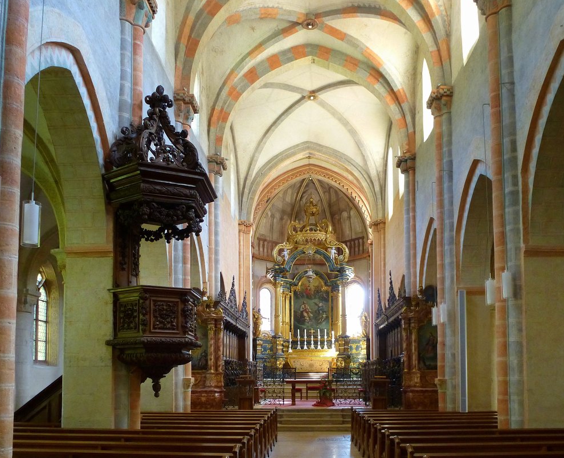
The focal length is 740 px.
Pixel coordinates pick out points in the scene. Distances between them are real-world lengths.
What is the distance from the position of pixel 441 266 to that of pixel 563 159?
6.49 m

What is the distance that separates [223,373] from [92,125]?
13.0 metres

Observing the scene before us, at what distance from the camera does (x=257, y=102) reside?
1132 inches

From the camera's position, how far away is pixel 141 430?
10.3 meters

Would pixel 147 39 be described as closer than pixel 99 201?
No

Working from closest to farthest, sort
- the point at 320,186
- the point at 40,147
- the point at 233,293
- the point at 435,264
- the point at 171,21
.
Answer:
the point at 40,147, the point at 171,21, the point at 435,264, the point at 233,293, the point at 320,186

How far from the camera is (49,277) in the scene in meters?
22.4

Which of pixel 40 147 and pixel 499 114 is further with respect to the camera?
pixel 40 147

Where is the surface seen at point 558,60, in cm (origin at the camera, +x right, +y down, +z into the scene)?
(386, -236, 1027)

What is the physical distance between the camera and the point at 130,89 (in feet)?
42.1

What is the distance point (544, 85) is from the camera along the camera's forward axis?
423 inches

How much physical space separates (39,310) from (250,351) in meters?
12.1

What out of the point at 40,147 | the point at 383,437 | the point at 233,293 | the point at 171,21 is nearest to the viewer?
the point at 383,437

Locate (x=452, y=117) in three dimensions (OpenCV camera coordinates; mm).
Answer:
(4028, -2638, 17488)

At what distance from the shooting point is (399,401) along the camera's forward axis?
2286 centimetres

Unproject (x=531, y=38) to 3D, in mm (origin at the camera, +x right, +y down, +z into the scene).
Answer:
(3855, -2947, 11397)

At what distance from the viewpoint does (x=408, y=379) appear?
66.8 feet

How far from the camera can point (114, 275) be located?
38.3 feet

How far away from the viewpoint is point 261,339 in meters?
37.6

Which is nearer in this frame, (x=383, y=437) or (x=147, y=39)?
(x=383, y=437)

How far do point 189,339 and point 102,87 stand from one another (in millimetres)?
4110

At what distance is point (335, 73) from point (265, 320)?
1772 cm

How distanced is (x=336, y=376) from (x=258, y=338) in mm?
8323
